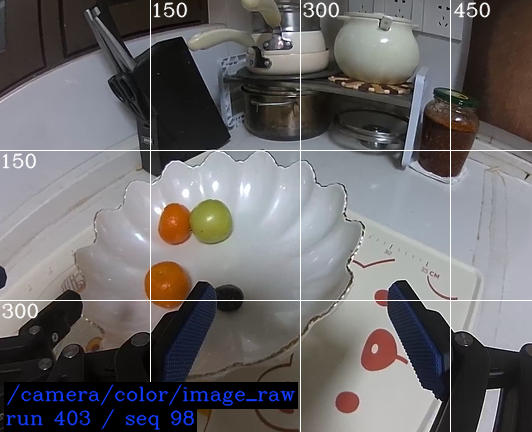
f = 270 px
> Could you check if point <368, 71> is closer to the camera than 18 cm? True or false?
False.
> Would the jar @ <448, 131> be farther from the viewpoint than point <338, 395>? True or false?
True.
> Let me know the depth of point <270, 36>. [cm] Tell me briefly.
The image puts point <270, 36> at a depth of 42.1 cm.
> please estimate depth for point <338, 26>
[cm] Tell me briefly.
Along the camera's viewing axis, point <338, 26> is 49.0 cm out.
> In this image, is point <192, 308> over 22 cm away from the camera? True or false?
False.
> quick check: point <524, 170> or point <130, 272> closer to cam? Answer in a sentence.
Between point <524, 170> and point <130, 272>, the one that comes first in depth is point <130, 272>.
